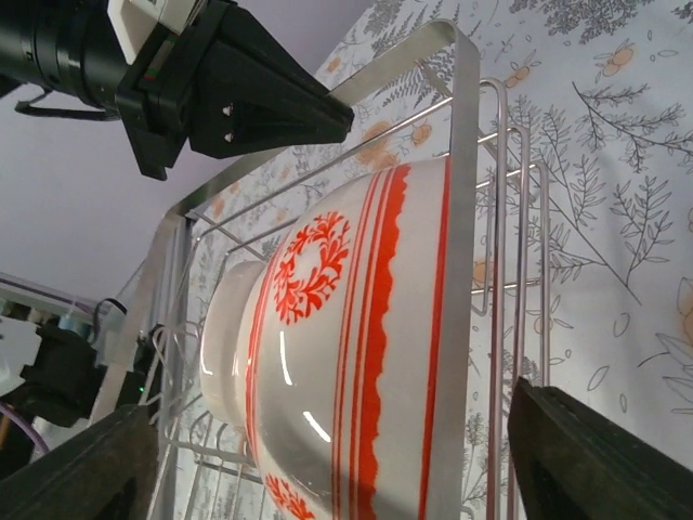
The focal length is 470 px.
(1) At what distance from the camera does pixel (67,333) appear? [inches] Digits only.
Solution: 19.5
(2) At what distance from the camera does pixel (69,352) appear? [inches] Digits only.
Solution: 19.1
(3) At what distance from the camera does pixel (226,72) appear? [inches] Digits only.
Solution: 8.5
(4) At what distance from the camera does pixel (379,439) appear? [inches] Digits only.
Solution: 3.2
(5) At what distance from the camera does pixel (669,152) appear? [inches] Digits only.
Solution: 8.5
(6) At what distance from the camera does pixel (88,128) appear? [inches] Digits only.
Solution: 24.3
